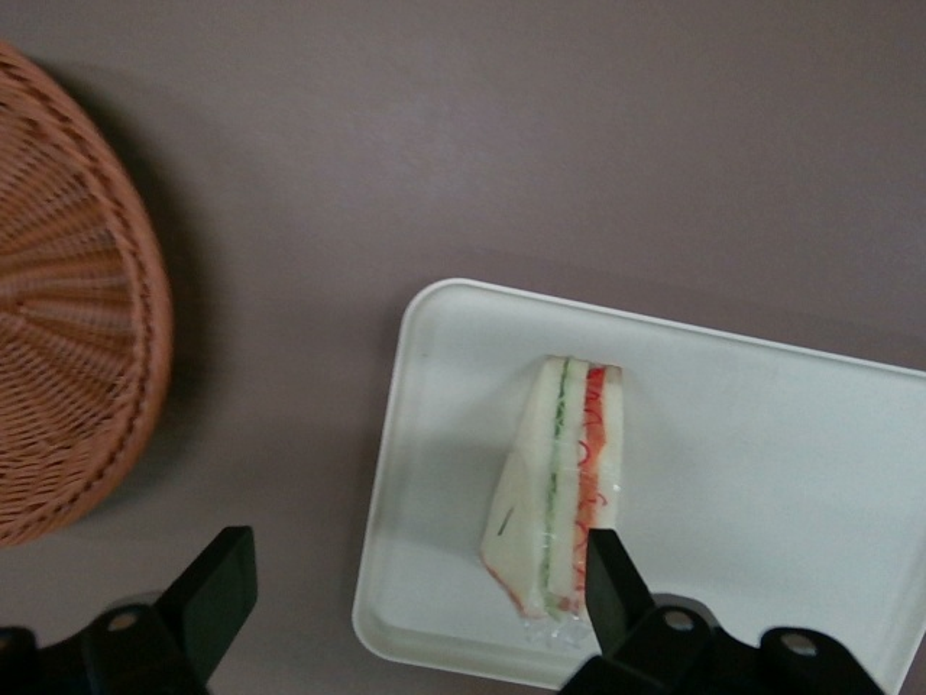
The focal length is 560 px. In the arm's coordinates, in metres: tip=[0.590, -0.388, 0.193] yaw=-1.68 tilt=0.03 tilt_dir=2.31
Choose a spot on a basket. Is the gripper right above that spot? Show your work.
Basket: pixel (73, 317)
Going straight down, the gripper lands at: (451, 382)
Error right in the picture ≈ -0.222 m
Error up in the picture ≈ 0.045 m
Picture right, in the arm's axes = (cos(yaw), sin(yaw)) = (cos(-1.68), sin(-1.68)) = (-0.109, -0.994)
Picture up, in the arm's axes = (-sin(yaw), cos(yaw)) = (0.994, -0.109)
Move = error right × picture right + error up × picture up = -0.222 × (-0.109, -0.994) + 0.045 × (0.994, -0.109) = (0.069, 0.216) m
New position = tip + move = (0.590, -0.388) + (0.069, 0.216) = (0.659, -0.172) m
Distance to move = √(0.069² + 0.216²) = 0.227 m
Lined up (within 0.02 m)? 0.227 ≥ 0.02, so no
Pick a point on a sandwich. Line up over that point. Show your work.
Sandwich: pixel (560, 497)
Going straight down, the gripper lands at: (451, 382)
Error right in the picture ≈ 0.059 m
Error up in the picture ≈ -0.047 m
Picture right, in the arm's axes = (cos(yaw), sin(yaw)) = (cos(-1.68), sin(-1.68)) = (-0.109, -0.994)
Picture up, in the arm's axes = (-sin(yaw), cos(yaw)) = (0.994, -0.109)
Move = error right × picture right + error up × picture up = 0.059 × (-0.109, -0.994) + (-0.047) × (0.994, -0.109) = (-0.053, -0.054) m
New position = tip + move = (0.590, -0.388) + (-0.053, -0.054) = (0.537, -0.442) m
Distance to move = √((-0.053)² + (-0.054)²) = 0.076 m
Lined up before moving (within 0.02 m)? 0.076 ≥ 0.02, so no
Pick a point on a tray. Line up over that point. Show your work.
Tray: pixel (782, 433)
Going straight down, the gripper lands at: (451, 382)
Error right in the picture ≈ 0.207 m
Error up in the picture ≈ -0.036 m
Picture right, in the arm's axes = (cos(yaw), sin(yaw)) = (cos(-1.68), sin(-1.68)) = (-0.109, -0.994)
Picture up, in the arm's axes = (-sin(yaw), cos(yaw)) = (0.994, -0.109)
Move = error right × picture right + error up × picture up = 0.207 × (-0.109, -0.994) + (-0.036) × (0.994, -0.109) = (-0.058, -0.202) m
New position = tip + move = (0.590, -0.388) + (-0.058, -0.202) = (0.532, -0.590) m
Distance to move = √((-0.058)² + (-0.202)²) = 0.210 m
Lined up before moving (within 0.02 m)? 0.210 ≥ 0.02, so no
